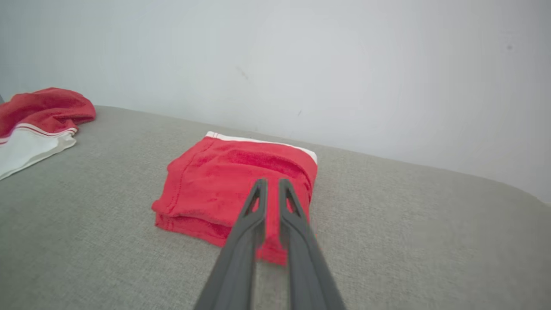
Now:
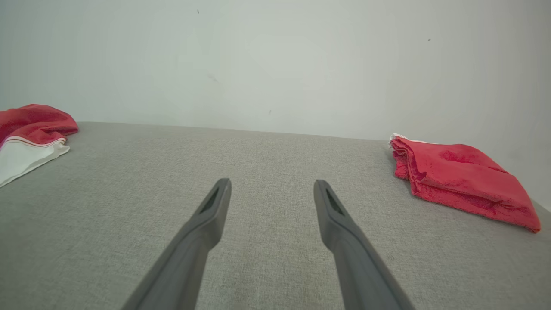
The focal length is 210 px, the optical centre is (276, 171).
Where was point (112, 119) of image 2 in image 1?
[139, 103]
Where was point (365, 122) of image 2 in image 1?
[410, 138]
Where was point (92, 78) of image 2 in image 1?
[121, 60]
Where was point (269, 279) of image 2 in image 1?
out of view
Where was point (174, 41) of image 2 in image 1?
[203, 27]
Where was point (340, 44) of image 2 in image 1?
[393, 41]
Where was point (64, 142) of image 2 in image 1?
[74, 133]
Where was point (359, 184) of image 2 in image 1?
[396, 240]
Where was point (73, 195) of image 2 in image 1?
[59, 205]
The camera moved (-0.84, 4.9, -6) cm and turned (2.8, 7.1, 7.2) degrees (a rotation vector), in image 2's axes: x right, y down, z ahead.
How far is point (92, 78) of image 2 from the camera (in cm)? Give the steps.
In image 1: (121, 60)
Lens distortion: too large to triangulate
Estimated depth ≈ 64.2 cm
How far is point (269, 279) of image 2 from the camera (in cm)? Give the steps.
In image 1: out of view, so can't triangulate
Estimated depth ≈ 17.4 cm
